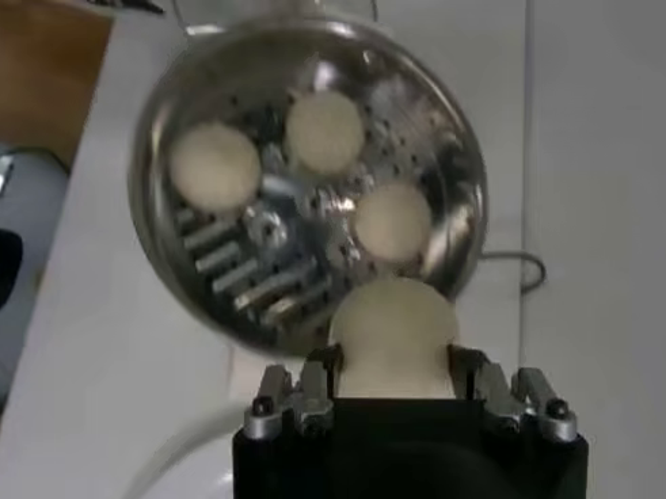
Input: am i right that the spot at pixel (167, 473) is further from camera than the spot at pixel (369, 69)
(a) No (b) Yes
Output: (b)
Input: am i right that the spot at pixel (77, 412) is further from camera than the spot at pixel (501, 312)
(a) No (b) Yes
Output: (a)
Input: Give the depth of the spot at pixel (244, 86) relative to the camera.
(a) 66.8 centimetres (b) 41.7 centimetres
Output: (b)
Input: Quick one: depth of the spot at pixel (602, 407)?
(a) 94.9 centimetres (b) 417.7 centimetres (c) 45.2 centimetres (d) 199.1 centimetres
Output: (c)
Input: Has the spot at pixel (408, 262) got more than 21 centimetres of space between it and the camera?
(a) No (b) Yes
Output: (b)
